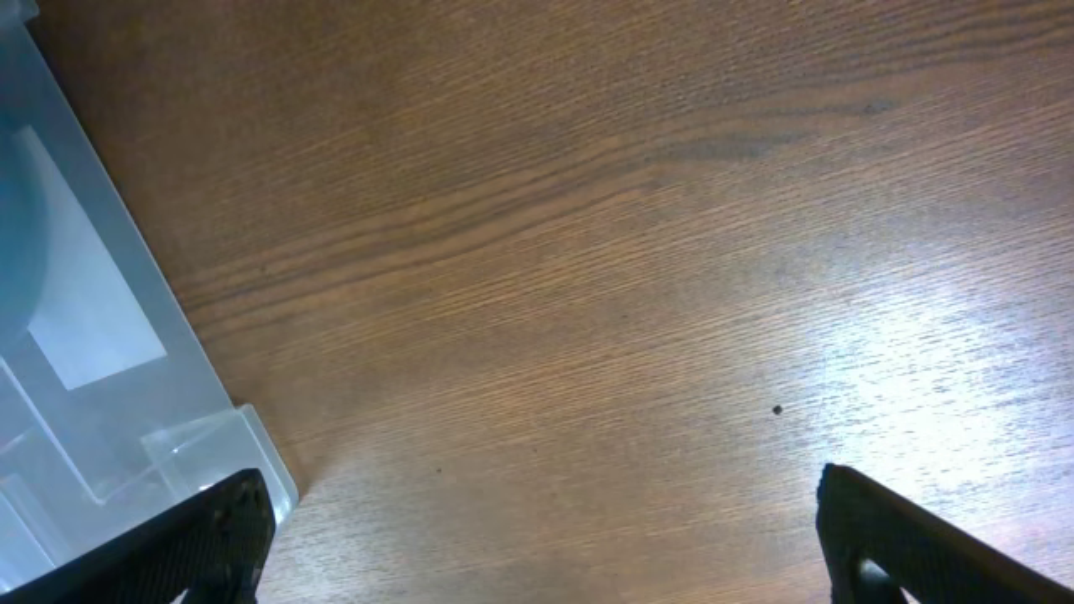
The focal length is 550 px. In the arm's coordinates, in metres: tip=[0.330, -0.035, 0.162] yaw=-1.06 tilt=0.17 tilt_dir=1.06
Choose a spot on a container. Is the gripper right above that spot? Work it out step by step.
Container: pixel (125, 428)
Going straight down, the gripper lands at: (567, 274)
Error right in the image ≈ -0.248 m
Error up in the image ≈ -0.097 m
Image right, in the arm's axes = (cos(yaw), sin(yaw)) = (cos(-1.06), sin(-1.06)) = (0.489, -0.872)
Image up, in the arm's axes = (-sin(yaw), cos(yaw)) = (0.872, 0.489)
Move = error right × image right + error up × image up = -0.248 × (0.489, -0.872) + (-0.097) × (0.872, 0.489) = (-0.206, 0.169) m
Goal = tip + move = (0.330, -0.035) + (-0.206, 0.169) = (0.124, 0.134) m
Distance to move = √((-0.206)² + 0.169²) = 0.266 m
Lined up (within 0.02 m)? 0.266 ≥ 0.02, so no
